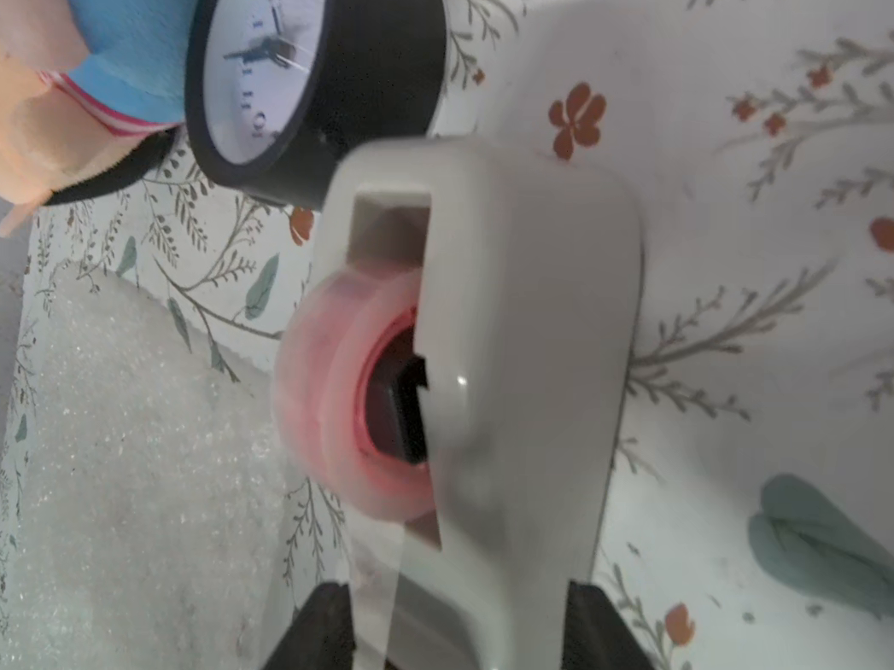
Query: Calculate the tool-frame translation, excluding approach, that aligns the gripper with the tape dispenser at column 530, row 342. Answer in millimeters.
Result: 13 mm right and 34 mm up
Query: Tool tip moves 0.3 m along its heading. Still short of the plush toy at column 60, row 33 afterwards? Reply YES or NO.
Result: NO
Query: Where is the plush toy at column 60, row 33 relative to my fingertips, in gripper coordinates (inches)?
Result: 5.0 in left, 3.0 in up and 5.2 in forward
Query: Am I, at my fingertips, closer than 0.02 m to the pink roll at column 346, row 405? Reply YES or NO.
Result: NO
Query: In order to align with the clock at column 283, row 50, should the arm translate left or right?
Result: Left
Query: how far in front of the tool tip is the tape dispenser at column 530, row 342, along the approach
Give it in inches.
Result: 1.1 in
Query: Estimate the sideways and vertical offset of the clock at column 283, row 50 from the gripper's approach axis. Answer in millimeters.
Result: 56 mm left and 72 mm up
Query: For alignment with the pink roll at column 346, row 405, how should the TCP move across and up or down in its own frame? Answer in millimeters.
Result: 20 mm left and 27 mm up
